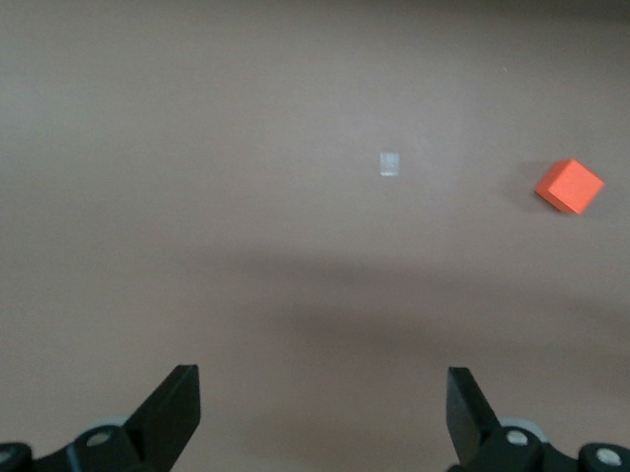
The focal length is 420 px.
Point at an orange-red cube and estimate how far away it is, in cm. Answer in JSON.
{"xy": [568, 186], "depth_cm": 50.9}
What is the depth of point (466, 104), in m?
0.558
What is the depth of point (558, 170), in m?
0.524
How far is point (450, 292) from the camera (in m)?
0.576
